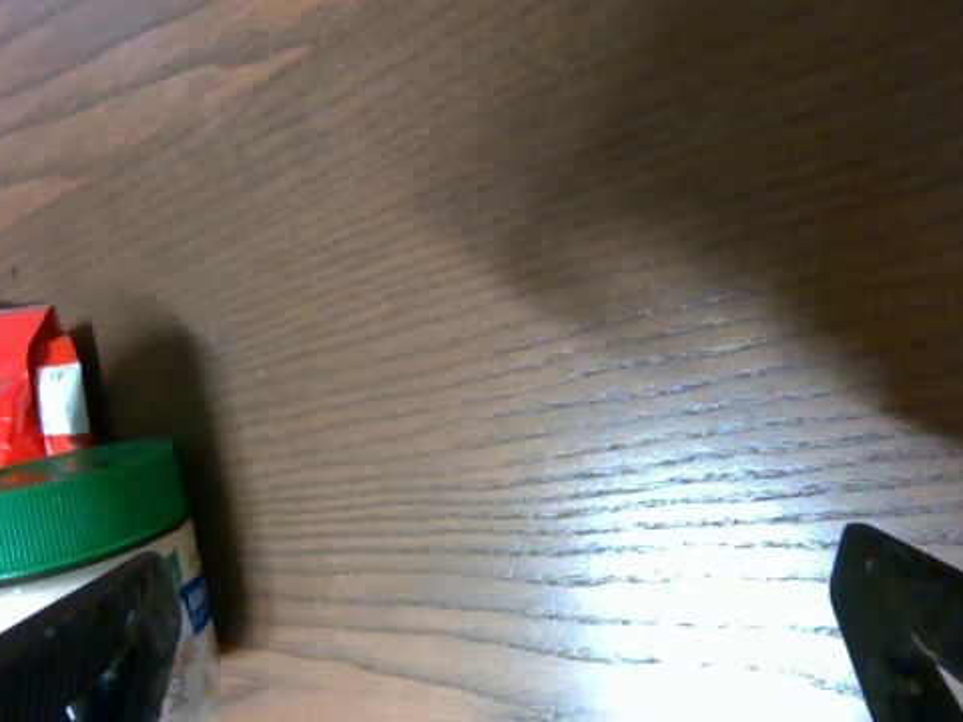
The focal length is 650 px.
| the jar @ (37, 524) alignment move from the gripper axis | 117mm to the left, then 38mm down |
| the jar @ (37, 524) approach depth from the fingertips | 61mm |
